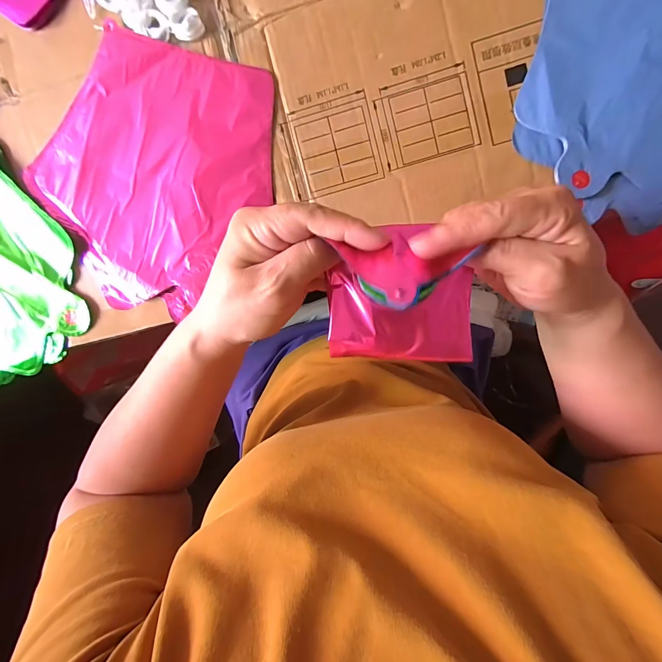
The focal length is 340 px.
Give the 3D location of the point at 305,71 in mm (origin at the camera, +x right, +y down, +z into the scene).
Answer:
(-24, -237, 313)

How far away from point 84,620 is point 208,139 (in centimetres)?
35.9

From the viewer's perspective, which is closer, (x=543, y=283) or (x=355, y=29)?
(x=543, y=283)

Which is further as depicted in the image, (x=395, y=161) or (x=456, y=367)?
(x=456, y=367)

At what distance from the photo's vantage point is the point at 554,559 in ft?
0.543

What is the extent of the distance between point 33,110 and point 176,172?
0.165m

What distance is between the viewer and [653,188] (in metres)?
0.297

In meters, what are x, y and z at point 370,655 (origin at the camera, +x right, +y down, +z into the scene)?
(0.017, 0.137, 0.145)

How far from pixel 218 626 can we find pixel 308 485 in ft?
0.247

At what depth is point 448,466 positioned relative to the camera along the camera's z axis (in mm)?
206

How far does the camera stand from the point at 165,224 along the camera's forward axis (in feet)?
1.081

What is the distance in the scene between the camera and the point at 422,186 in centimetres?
31.3

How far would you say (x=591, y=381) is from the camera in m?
0.256

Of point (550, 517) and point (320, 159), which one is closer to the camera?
point (550, 517)

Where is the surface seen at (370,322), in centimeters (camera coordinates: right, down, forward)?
(2.3, -0.5, 20.5)

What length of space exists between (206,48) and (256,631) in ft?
1.450

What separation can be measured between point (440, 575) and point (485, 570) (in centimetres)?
2.1

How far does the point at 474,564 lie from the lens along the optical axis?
0.540 feet

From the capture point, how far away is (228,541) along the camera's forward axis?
0.189m

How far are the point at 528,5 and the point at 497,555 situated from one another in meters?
0.417

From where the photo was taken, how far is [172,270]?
331 mm

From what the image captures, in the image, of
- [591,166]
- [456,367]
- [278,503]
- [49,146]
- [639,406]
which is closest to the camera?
[278,503]

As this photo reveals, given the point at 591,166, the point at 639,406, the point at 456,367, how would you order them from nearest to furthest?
the point at 639,406 < the point at 591,166 < the point at 456,367
